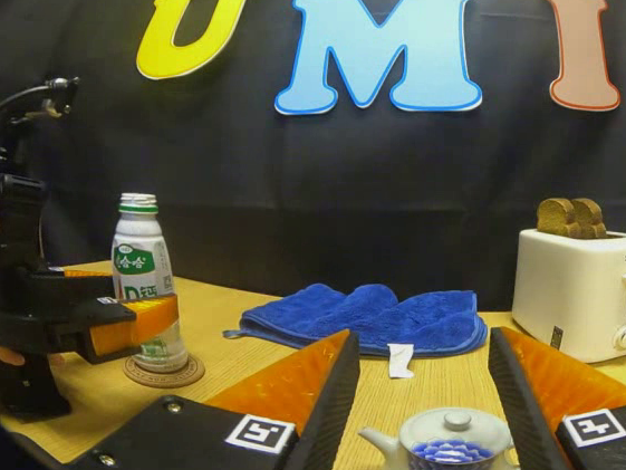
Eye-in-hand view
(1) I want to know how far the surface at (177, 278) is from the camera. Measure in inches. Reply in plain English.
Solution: 28 inches or so.
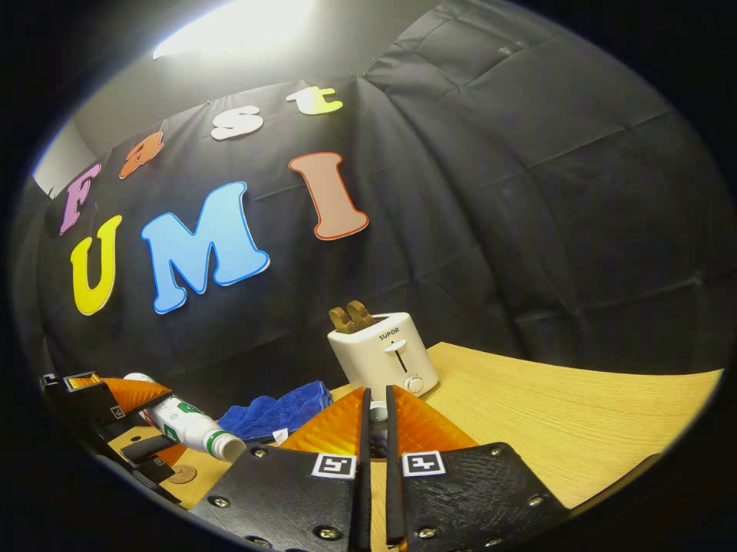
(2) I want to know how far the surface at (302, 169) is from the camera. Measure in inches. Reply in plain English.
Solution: 25 inches or so.
